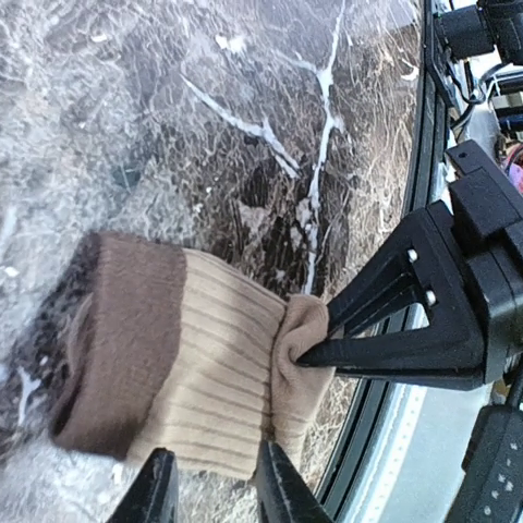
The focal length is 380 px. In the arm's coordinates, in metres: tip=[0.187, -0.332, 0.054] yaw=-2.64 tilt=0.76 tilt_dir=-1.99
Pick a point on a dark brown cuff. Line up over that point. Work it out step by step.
Dark brown cuff: at (124, 329)
Spot straight below the gripper: (146, 414)
Error right in the picture ~ -0.007 m
Error up in the picture ~ 0.031 m
Picture right, in the arm's axes = (cos(yaw), sin(yaw)) = (cos(-2.64), sin(-2.64)) = (-0.877, -0.481)
Picture up, in the arm's axes = (-sin(yaw), cos(yaw)) = (0.481, -0.877)
Move = error right * picture right + error up * picture up = -0.007 * (-0.877, -0.481) + 0.031 * (0.481, -0.877) = (0.021, -0.024) m
New position = tip + move = (0.187, -0.332) + (0.021, -0.024) = (0.208, -0.356) m
Length of the move = sqrt(0.021**2 + (-0.024)**2) = 0.032 m
Lined up already (within 0.02 m)? 0.032 >= 0.02, so no
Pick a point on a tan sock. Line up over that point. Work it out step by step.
Tan sock: at (182, 349)
Spot straight below the gripper: (146, 414)
Error right in the picture ~ 0.014 m
Error up in the picture ~ 0.022 m
Picture right, in the arm's axes = (cos(yaw), sin(yaw)) = (cos(-2.64), sin(-2.64)) = (-0.877, -0.481)
Picture up, in the arm's axes = (-sin(yaw), cos(yaw)) = (0.481, -0.877)
Move = error right * picture right + error up * picture up = 0.014 * (-0.877, -0.481) + 0.022 * (0.481, -0.877) = (-0.002, -0.026) m
New position = tip + move = (0.187, -0.332) + (-0.002, -0.026) = (0.185, -0.358) m
Length of the move = sqrt((-0.002)**2 + (-0.026)**2) = 0.026 m
Lined up already (within 0.02 m)? 0.026 >= 0.02, so no
